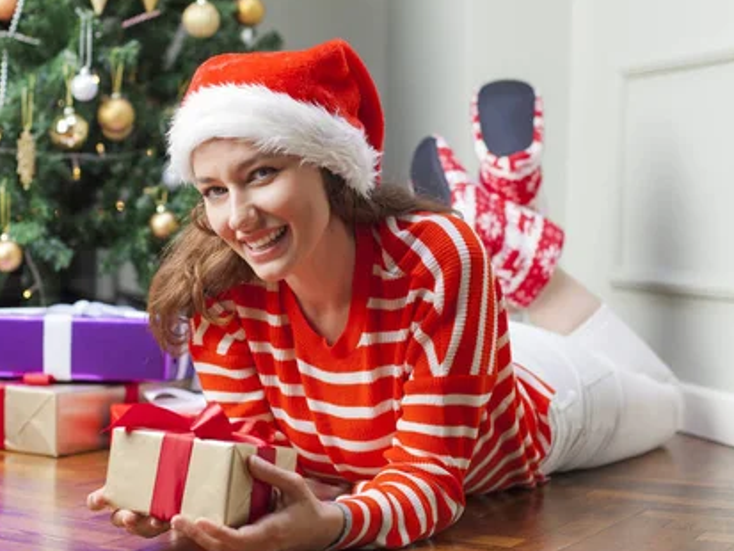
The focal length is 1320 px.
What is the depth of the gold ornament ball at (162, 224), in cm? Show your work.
Edges: (172, 212), (153, 235)
Physical size ≈ 6.4 cm
Size in pixels = √((172 − 153)² + (235 − 212)²) = 30 px
Depth = focal length × physical size / size in pixels = 1320 × 6.4 / 30 = 281.6 cm
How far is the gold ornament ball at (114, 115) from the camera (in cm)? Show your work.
Edges: (116, 95), (116, 141)
Physical size ≈ 9.5 cm
Size in pixels = 141 − 95 = 46 px
Depth = focal length × physical size / size in pixels = 1320 × 9.5 / 46 = 272.6 cm
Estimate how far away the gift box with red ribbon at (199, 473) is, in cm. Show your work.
Edges: (109, 451), (296, 467)
Physical size ≈ 20.5 cm
Size in pixels = √((296 − 109)² + (467 − 451)²) = 188 px
Depth = focal length × physical size / size in pixels = 1320 × 20.5 / 188 = 143.9 cm
